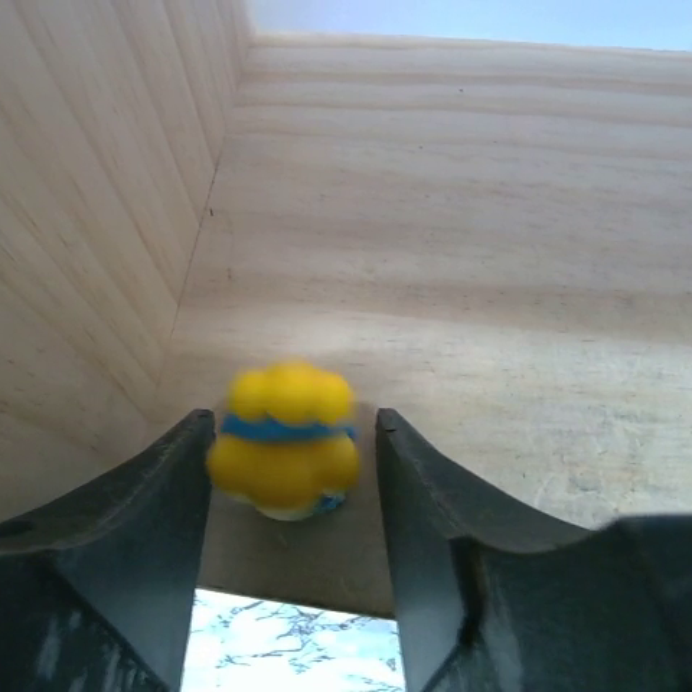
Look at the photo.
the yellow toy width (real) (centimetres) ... 2.9
